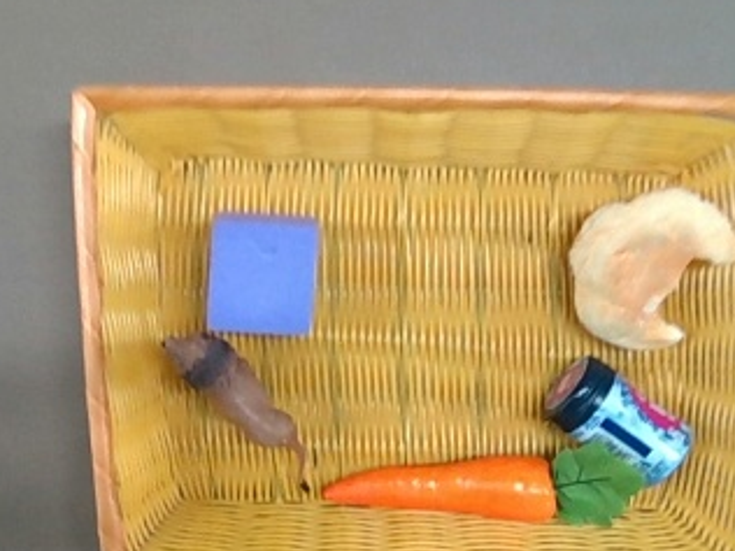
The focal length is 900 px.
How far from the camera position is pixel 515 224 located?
0.566 metres

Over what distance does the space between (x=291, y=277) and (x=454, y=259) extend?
0.112 meters

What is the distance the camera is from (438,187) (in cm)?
56.3

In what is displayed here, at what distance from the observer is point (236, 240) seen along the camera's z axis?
19.74 inches

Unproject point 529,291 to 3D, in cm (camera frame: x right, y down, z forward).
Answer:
(10.0, 1.1, 56.7)

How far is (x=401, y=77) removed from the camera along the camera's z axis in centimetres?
56.5

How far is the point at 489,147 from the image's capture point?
0.539 m

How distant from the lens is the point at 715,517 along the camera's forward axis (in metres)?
0.544

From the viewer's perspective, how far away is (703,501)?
0.553 metres

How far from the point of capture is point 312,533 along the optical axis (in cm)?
54.1

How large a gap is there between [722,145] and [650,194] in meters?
0.049

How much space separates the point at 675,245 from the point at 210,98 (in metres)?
0.270

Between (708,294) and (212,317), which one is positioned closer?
(212,317)

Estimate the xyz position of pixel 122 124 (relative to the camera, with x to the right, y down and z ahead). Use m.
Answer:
(-0.137, -0.083, 0.506)

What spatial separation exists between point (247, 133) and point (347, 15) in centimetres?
10.3

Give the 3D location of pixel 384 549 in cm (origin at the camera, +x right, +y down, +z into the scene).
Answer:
(1.1, 16.7, 53.3)

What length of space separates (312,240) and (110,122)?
0.424ft

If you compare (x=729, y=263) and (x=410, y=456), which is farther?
(x=410, y=456)

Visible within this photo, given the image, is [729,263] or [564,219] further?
[564,219]

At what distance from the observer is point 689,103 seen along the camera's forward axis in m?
0.506

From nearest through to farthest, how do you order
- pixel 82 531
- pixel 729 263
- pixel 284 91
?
pixel 284 91 < pixel 729 263 < pixel 82 531

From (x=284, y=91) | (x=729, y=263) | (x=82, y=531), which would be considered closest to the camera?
(x=284, y=91)

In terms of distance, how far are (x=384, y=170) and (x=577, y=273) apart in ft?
0.429
